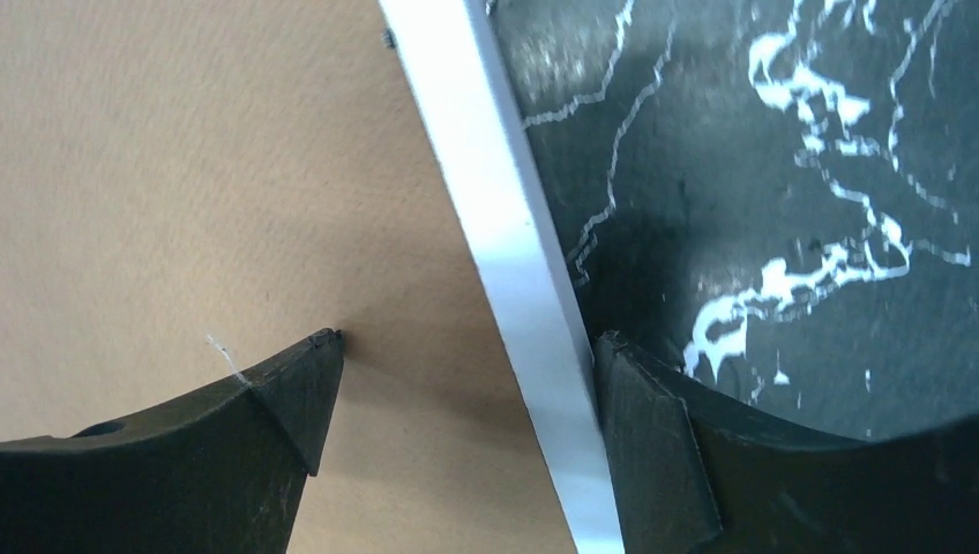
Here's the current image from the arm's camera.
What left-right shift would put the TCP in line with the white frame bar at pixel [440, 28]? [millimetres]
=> left by 3 millimeters
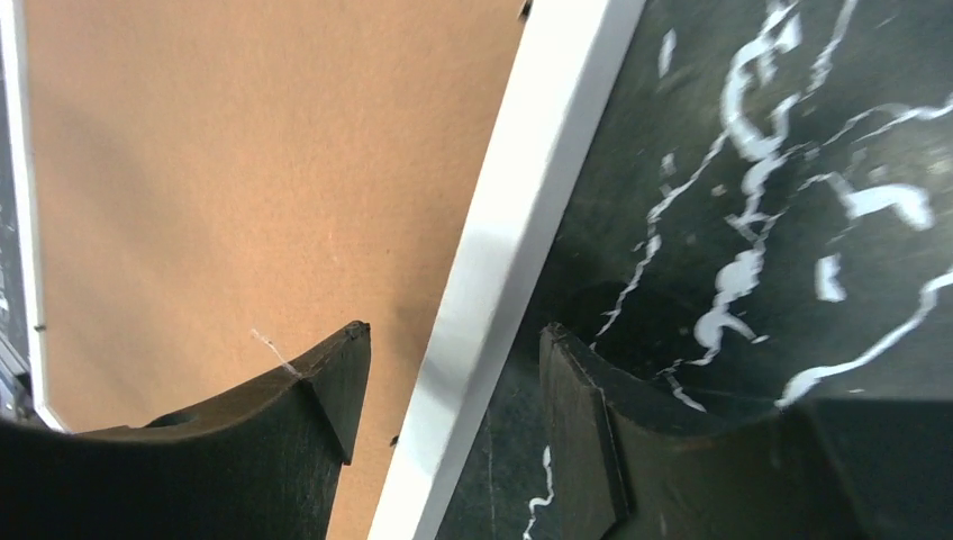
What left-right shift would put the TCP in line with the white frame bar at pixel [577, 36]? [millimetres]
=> right by 32 millimeters
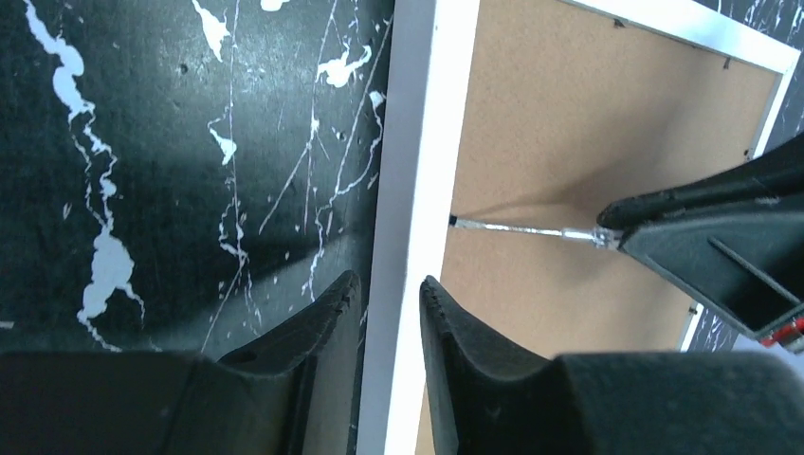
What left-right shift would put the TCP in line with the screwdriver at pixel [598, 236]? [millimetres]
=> right by 99 millimeters
